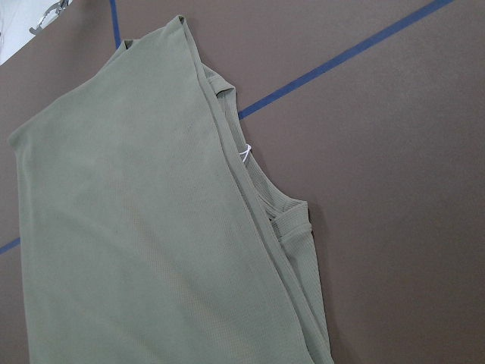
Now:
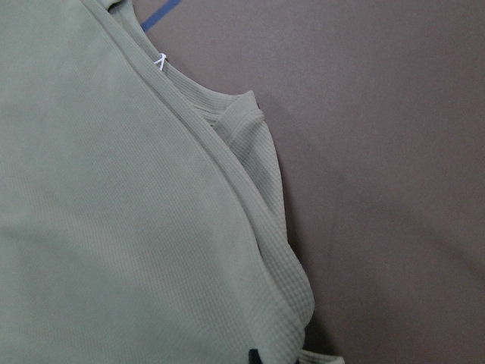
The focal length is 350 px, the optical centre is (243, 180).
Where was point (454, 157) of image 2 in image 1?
[446, 318]
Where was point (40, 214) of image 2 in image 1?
[140, 243]
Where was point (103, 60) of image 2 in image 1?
[205, 137]
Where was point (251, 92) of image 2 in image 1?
[305, 202]
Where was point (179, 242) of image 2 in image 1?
[226, 303]
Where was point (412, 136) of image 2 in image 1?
[419, 288]
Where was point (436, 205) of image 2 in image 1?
[419, 351]
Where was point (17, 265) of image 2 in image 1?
[118, 275]
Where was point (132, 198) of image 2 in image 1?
[202, 255]
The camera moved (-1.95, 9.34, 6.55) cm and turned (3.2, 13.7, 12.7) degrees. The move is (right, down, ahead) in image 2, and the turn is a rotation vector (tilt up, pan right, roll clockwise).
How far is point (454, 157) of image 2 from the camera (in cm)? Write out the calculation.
Same point in image 1: (446, 318)
Lens distortion: small
Corrected for the turn = (446, 318) rotated by (-3.2, -13.7, -12.7) degrees = (373, 289)
Disparity in y = 289 - 157 = 132 px
Pixels from centre = 289 - 180 = 109 px
Depth = (focal length * move down - pixels from centre * move ahead) / disparity = (350 * 9.34 - 109 * 6.55) / 132 = (3269 - 713.95) / 132 = 2555.05 / 132 = 19.4 cm
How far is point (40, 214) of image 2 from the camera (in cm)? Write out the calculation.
Same point in image 1: (140, 243)
Lens distortion: small
Corrected for the turn = (140, 243) rotated by (-3.2, -13.7, -12.7) degrees = (60, 305)
Disparity in y = 305 - 214 = 91 px
Pixels from centre = 305 - 180 = 125 px
Depth = (focal length * move down - pixels from centre * move ahead) / disparity = (350 * 9.34 - 125 * 6.55) / 91 = (3269 - 818.75) / 91 = 2450.25 / 91 = 26.9 cm
